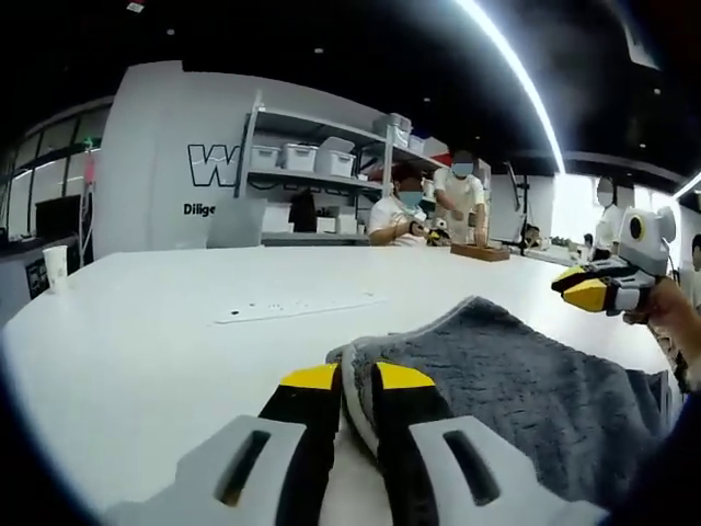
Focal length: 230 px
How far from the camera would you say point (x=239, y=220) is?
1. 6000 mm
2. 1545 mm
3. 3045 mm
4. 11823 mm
2
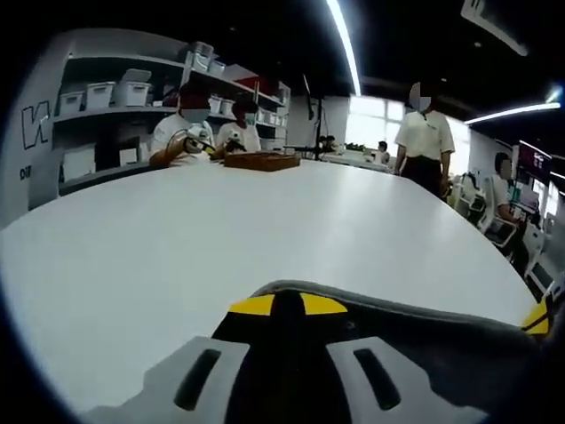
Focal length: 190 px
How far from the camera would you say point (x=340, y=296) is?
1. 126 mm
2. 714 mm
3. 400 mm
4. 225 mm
1
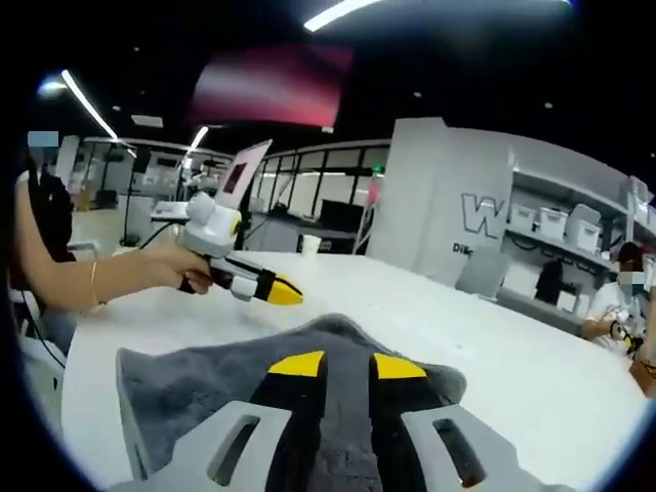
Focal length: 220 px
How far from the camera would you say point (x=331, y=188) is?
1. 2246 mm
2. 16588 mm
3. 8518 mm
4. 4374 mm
4
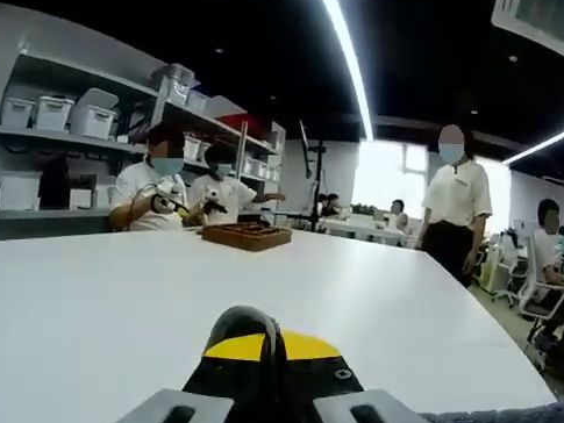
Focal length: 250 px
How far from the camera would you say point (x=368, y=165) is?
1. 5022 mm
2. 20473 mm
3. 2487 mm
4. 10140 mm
1
